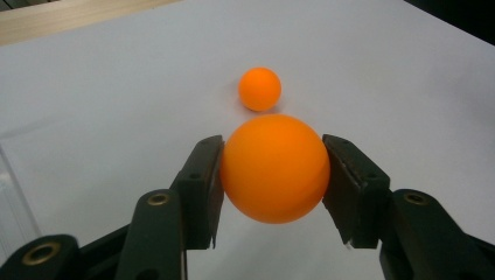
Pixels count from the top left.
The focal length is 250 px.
Could you tell me the width of the orange ball? Roughly is fine.
Answer: 3 cm
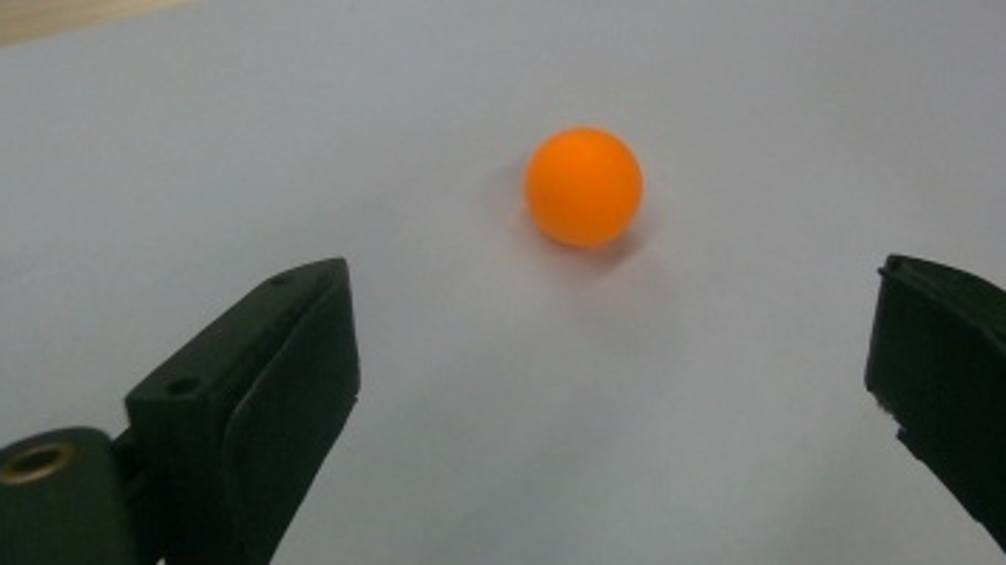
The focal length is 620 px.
Could you tell me the width of the ball? Roughly is fine.
Answer: 4 cm
